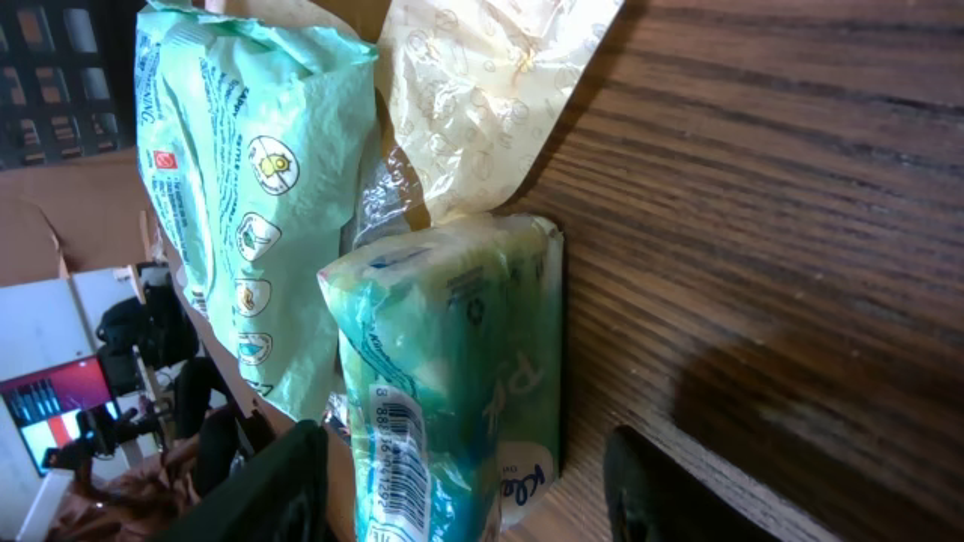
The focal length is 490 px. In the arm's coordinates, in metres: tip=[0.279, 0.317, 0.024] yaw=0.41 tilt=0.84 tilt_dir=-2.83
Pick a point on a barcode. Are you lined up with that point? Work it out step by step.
Barcode: pixel (399, 511)
Where the gripper would land if lowered vertically: (476, 447)
Offset right in the picture ≈ -0.011 m
Offset up in the picture ≈ -0.018 m
Picture right, in the arm's axes = (cos(yaw), sin(yaw)) = (cos(0.41), sin(0.41)) = (0.917, 0.399)
Picture up, in the arm's axes = (-sin(yaw), cos(yaw)) = (-0.399, 0.917)
Move = offset right · picture right + offset up · picture up = -0.011 · (0.917, 0.399) + (-0.018) · (-0.399, 0.917) = (-0.003, -0.021) m
Goal = tip + move = (0.279, 0.317) + (-0.003, -0.021) = (0.276, 0.296) m
Length of the move = √((-0.003)² + (-0.021)²) = 0.021 m
Lined up (within 0.02 m)? 0.021 ≥ 0.02, so no
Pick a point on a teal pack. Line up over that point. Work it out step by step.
Teal pack: pixel (443, 295)
Where the gripper would land if lowered vertically: (476, 447)
Offset right in the picture ≈ -0.005 m
Offset up in the picture ≈ 0.031 m
Picture right, in the arm's axes = (cos(yaw), sin(yaw)) = (cos(0.41), sin(0.41)) = (0.917, 0.399)
Picture up, in the arm's axes = (-sin(yaw), cos(yaw)) = (-0.399, 0.917)
Move = offset right · picture right + offset up · picture up = -0.005 · (0.917, 0.399) + 0.031 · (-0.399, 0.917) = (-0.017, 0.026) m
Goal = tip + move = (0.279, 0.317) + (-0.017, 0.026) = (0.262, 0.343) m
Length of the move = √((-0.017)² + 0.026²) = 0.031 m
Lined up before moving (within 0.02 m)? 0.031 ≥ 0.02, so no
